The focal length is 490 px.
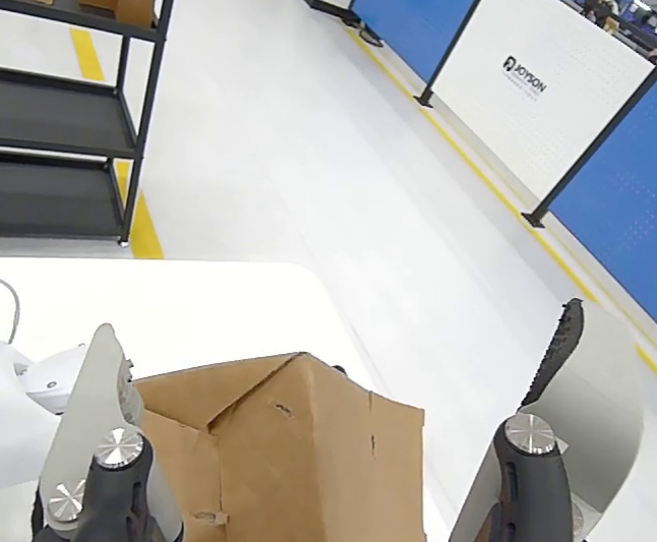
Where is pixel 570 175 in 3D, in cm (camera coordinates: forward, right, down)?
(279.3, 136.3, -54.5)

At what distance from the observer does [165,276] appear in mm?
672

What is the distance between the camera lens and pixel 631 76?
99.37 inches

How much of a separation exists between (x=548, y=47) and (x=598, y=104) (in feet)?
1.573

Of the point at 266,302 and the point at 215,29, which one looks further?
the point at 215,29

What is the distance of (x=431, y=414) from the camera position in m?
1.515

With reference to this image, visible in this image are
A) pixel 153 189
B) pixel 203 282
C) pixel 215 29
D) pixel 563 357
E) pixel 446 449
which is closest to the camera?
pixel 563 357

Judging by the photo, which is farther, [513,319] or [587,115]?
[587,115]

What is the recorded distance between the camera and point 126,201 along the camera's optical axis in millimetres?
1394

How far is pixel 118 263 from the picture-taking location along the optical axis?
654mm

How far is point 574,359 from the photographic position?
0.298ft

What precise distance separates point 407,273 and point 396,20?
254.1 centimetres

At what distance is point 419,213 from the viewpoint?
2401mm

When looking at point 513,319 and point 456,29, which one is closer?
point 513,319

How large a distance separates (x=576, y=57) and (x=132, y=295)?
2938 millimetres

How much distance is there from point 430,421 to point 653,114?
82.00 inches

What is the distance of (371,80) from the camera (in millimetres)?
3470

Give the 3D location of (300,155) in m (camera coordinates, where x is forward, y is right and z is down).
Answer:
(2.320, -0.160, -0.525)

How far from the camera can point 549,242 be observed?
110.68 inches

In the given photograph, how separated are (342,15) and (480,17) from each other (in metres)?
1.288

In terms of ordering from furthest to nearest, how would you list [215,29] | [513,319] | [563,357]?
[215,29], [513,319], [563,357]

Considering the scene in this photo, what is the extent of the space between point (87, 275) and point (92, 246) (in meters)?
0.900

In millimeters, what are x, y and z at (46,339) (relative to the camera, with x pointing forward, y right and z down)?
(539, -316, 77)
